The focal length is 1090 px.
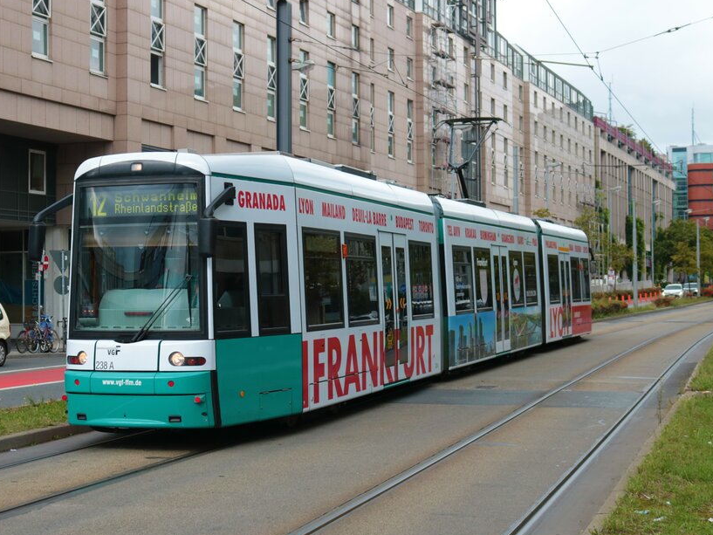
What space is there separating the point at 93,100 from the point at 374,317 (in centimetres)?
2459

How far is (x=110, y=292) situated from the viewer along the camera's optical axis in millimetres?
11545

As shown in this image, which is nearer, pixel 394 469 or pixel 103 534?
pixel 103 534

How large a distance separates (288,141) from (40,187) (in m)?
18.7

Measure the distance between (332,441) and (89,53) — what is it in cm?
2754

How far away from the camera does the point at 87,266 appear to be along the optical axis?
11.7 m

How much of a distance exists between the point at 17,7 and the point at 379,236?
74.1 feet

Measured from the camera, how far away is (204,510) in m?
8.51

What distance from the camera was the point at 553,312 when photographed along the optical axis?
92.6ft

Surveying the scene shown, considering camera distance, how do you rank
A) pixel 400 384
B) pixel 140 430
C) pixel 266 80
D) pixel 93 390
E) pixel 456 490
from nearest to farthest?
pixel 456 490 < pixel 93 390 < pixel 140 430 < pixel 400 384 < pixel 266 80

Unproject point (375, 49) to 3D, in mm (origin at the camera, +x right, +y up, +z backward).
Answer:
(1027, 11757, -59120)

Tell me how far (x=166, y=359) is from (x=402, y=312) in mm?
6058

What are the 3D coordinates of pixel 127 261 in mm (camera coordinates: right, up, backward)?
(-2426, 65, -11523)

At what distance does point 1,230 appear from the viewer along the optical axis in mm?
40785

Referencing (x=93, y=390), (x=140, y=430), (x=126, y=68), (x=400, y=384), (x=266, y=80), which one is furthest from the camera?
(x=266, y=80)

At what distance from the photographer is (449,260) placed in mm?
19585

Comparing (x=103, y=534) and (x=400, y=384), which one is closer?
(x=103, y=534)

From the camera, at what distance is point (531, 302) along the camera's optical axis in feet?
84.6

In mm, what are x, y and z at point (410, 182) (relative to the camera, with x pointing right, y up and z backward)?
(3136, 4922, -63879)

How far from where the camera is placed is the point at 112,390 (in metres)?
11.4

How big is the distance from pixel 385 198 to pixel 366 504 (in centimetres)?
812

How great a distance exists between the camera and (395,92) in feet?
202

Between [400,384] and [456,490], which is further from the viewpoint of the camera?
[400,384]
